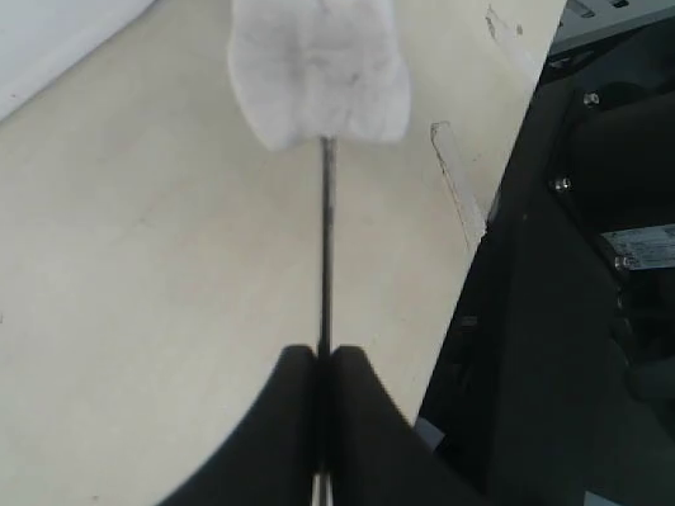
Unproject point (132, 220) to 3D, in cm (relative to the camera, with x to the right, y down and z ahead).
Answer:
(-7.1, -1.1, 21.4)

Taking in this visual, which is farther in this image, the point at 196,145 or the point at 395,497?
the point at 196,145

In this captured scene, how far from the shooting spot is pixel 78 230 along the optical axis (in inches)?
7.91

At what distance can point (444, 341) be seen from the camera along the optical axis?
33.5cm

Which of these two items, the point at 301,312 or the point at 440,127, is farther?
the point at 440,127

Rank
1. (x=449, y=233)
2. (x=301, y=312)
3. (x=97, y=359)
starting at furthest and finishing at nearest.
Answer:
(x=449, y=233) > (x=301, y=312) > (x=97, y=359)

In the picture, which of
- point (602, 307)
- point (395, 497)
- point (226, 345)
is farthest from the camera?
point (602, 307)

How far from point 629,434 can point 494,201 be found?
19.0cm

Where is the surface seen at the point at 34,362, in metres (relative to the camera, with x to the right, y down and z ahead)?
(-0.091, 0.033, 0.187)

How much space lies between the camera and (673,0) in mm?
1498

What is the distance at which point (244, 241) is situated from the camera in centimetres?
24.3

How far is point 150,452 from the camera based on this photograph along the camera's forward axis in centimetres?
20.7

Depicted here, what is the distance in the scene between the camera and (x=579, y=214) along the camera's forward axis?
1.203 ft

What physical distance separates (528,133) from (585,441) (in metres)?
0.189

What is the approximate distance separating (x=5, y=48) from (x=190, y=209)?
0.258ft

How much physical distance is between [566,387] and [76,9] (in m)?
0.318

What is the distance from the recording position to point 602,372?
1.278ft

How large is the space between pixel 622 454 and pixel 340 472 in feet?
1.382

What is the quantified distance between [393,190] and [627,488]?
331mm

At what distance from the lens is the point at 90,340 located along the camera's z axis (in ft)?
0.653

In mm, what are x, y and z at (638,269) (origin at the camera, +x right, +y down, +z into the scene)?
(186, 10, 397)

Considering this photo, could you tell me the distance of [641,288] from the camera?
408 mm

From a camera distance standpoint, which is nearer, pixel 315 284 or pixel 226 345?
pixel 226 345
